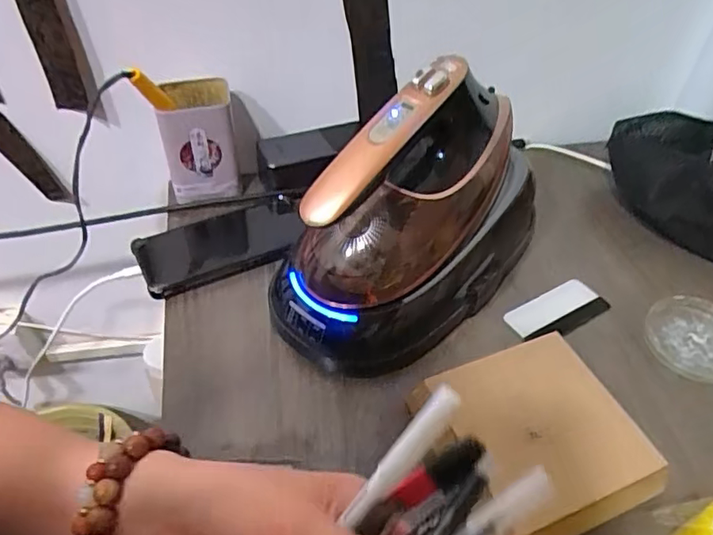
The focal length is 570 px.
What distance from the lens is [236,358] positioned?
1.597 feet

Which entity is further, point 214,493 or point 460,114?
point 460,114

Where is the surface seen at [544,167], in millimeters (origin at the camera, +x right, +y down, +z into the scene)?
(234, -125, 704)

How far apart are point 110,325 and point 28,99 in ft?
1.18

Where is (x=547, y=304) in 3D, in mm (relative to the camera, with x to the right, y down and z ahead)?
(181, 35, 535)

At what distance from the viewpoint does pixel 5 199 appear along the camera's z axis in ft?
2.18

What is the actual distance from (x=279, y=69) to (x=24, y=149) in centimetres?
31.9

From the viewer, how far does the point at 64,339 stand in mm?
840

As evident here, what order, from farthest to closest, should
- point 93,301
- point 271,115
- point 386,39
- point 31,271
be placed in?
1. point 93,301
2. point 31,271
3. point 271,115
4. point 386,39

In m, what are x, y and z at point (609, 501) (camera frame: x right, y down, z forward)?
(0.169, 0.156, 0.378)

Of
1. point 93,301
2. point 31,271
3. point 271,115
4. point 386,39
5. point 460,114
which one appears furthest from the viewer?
point 93,301

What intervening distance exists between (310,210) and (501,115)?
209 mm

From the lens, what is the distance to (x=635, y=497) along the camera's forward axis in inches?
15.29

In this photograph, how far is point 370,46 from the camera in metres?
0.58

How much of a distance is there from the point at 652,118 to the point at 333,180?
0.45 meters

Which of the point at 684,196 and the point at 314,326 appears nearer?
the point at 314,326

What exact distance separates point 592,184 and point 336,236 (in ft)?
1.24

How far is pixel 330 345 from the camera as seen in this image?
46.1 centimetres

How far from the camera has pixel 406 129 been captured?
16.00 inches

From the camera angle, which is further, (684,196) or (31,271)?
(31,271)

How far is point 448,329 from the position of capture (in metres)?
0.50

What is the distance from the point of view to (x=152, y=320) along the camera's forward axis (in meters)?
0.83

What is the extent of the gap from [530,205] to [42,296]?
0.64 meters
